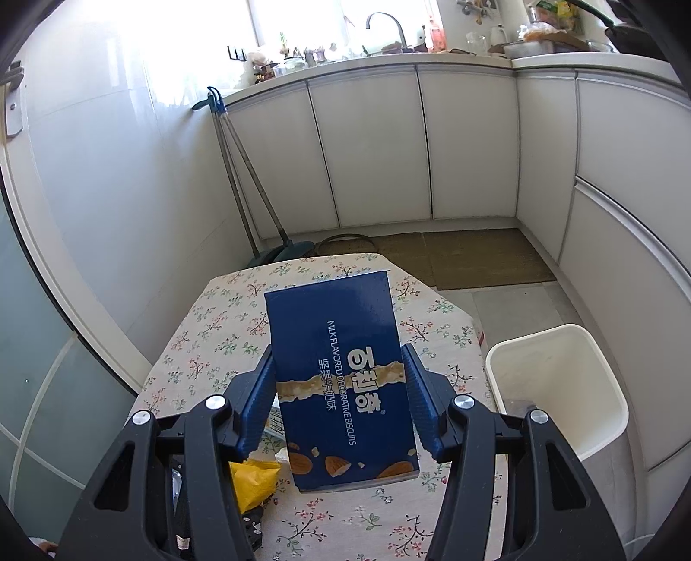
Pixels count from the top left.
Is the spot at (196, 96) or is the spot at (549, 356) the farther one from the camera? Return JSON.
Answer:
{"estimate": "spot at (196, 96)"}
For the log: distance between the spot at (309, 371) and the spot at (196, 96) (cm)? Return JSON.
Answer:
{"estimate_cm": 110.2}
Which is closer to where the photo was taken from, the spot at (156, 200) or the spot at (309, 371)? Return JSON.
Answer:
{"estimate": "spot at (309, 371)"}
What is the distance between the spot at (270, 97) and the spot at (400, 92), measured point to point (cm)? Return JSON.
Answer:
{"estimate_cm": 48.4}
